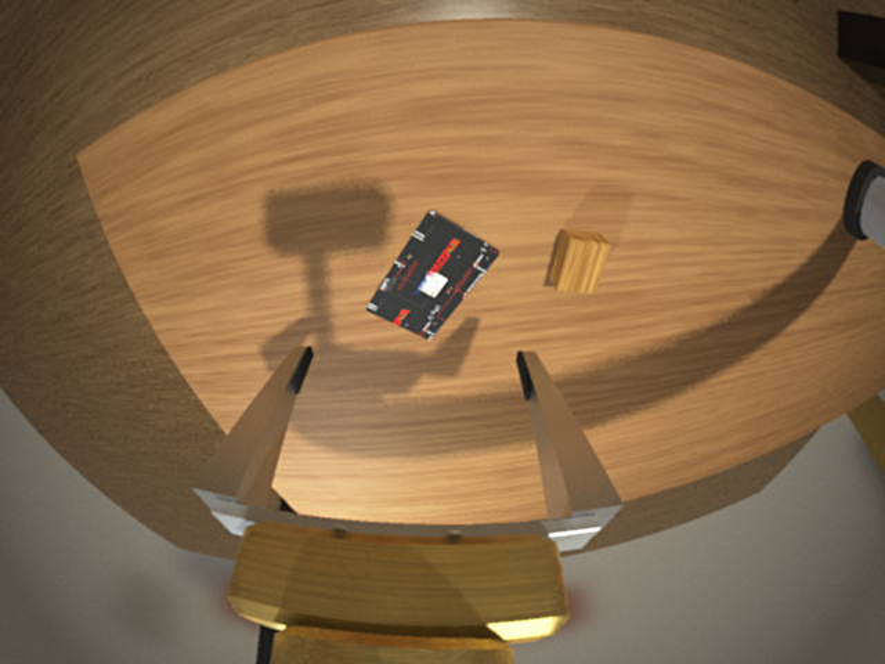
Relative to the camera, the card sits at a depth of 23.4 cm.
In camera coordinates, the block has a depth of 21.1 cm.
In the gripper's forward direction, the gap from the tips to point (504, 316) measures 7.5 cm.
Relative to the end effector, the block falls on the right.
